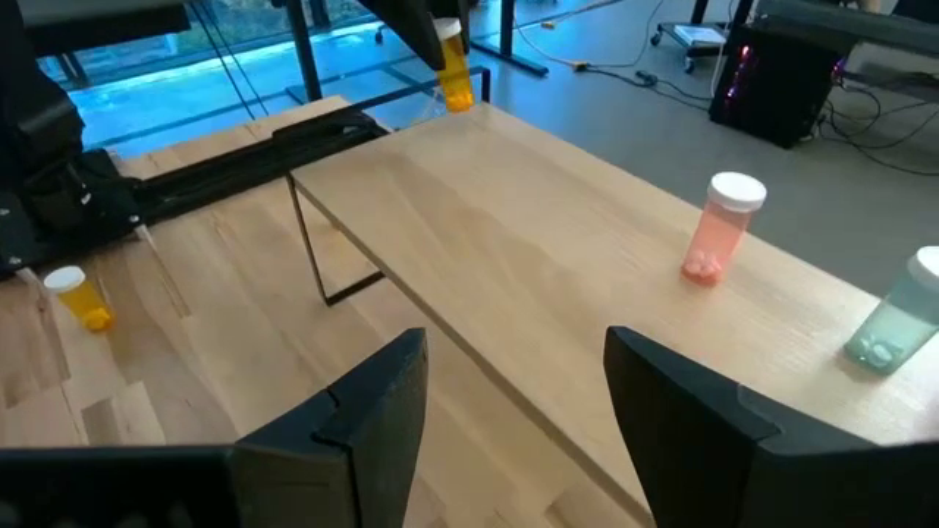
Question: Relative to the hand, does the cap @ (448, 27) fall on the left or right? Reply in plain English.
Answer: Going by the photo, left.

Question: Relative to the hand, does the pink bottle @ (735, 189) fall on the left or right? Reply in plain English.
Answer: Going by the photo, right.

Question: How far must the end effector move forward until its tips are level with the pink bottle? [metres] Reply in plain English.
Answer: 0.142 m forward.

Question: Does the TCP fall short of the cap @ (448, 27) after 0.5 m along its heading? (Y/N)
Answer: N

